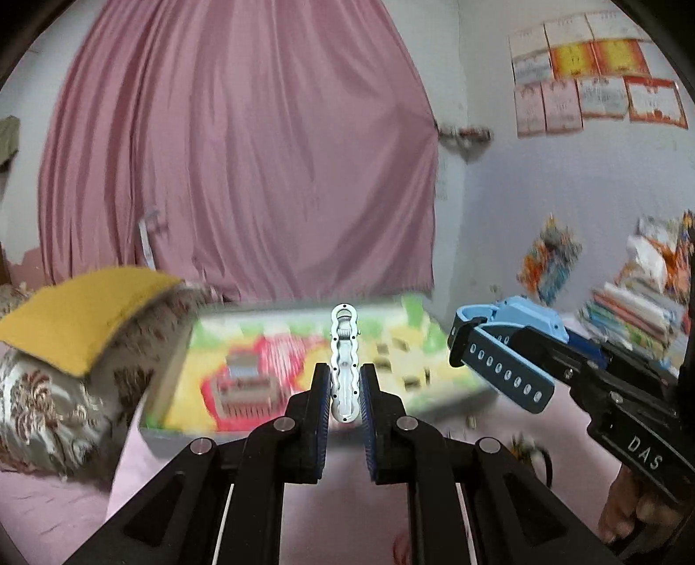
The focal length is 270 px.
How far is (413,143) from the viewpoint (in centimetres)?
130.3

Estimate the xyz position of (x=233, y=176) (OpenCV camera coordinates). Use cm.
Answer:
(-54.1, -52.0, 115.5)

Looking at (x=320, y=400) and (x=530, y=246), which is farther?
(x=530, y=246)

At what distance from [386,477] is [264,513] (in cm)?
3.7

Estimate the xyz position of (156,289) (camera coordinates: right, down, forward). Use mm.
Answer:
(-547, 11, 636)

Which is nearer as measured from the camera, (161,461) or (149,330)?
(161,461)

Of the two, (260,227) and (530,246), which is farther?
(260,227)

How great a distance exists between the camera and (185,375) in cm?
25.6

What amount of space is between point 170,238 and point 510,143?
1.813m

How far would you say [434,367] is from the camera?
31.8 cm

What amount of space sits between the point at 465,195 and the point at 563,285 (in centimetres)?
84.4

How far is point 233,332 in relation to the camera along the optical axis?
363 mm

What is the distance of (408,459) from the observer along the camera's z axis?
65 millimetres

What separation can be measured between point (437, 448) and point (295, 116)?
1386mm

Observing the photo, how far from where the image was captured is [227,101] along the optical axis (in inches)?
40.26

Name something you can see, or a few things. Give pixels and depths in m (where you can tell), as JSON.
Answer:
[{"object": "patterned cushion", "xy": [36, 406]}, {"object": "white wavy hair clip", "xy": [345, 349], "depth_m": 0.128}, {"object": "yellow pillow", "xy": [84, 323]}, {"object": "colourful flat box", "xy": [271, 371]}, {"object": "watch", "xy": [524, 312], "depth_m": 0.126}]

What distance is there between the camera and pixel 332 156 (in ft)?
4.009

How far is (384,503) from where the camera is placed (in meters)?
0.145
